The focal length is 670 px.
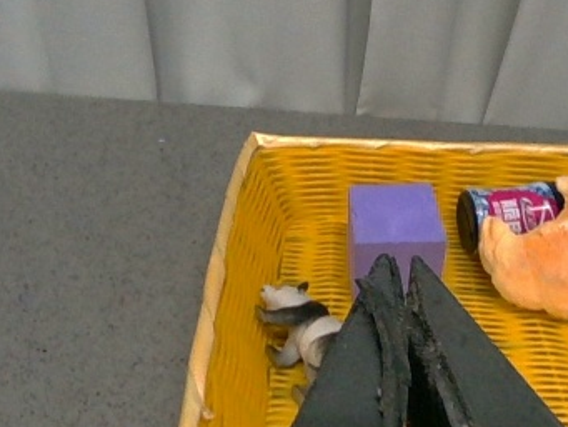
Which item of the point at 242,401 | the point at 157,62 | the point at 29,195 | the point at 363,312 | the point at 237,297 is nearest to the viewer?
the point at 363,312

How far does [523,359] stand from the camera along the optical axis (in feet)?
1.377

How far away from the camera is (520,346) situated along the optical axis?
428 millimetres

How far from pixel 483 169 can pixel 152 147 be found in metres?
0.291

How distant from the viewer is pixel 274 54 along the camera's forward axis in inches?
24.06

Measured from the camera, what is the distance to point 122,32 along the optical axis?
0.616 meters

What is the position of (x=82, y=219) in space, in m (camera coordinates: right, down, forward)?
(-0.156, 0.004, 0.531)

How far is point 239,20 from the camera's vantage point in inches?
23.73

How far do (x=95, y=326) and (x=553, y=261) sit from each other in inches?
11.75

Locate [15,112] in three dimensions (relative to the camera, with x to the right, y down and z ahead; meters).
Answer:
(-0.258, -0.098, 0.651)

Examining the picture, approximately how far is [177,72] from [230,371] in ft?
1.229

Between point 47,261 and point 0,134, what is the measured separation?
7.34 inches

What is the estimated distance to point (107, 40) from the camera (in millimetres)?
622

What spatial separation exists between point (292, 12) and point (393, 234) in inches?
10.21

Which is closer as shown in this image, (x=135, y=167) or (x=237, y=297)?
(x=237, y=297)

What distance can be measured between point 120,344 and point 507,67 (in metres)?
0.402

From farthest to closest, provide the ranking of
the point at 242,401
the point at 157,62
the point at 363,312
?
the point at 157,62 > the point at 242,401 > the point at 363,312

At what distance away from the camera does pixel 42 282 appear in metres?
0.480

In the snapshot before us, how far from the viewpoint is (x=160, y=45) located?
2.090 ft

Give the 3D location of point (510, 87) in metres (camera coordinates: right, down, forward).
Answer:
(0.212, -0.117, 0.602)

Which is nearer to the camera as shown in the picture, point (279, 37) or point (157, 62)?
point (279, 37)

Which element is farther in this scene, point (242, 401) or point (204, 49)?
point (204, 49)

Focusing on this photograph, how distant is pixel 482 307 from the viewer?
0.451 m
